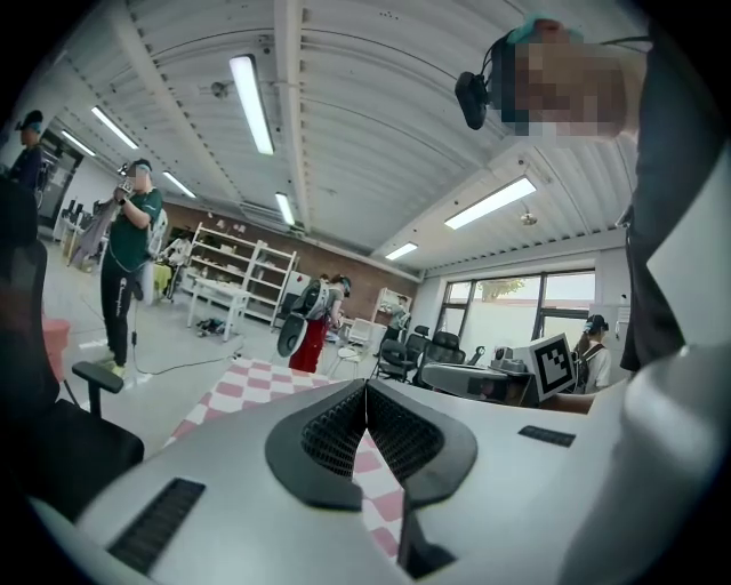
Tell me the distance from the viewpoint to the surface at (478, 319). 3.29 m.
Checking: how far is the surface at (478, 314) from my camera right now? 3.32 m.
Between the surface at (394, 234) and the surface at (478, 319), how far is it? 2.52 m.
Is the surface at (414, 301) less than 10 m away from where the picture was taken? Yes.
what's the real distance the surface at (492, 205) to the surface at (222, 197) 5.56 m.
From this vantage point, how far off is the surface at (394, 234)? 3.31 m.
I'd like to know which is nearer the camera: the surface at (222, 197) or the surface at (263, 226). The surface at (222, 197).
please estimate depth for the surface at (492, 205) 1.42 m.
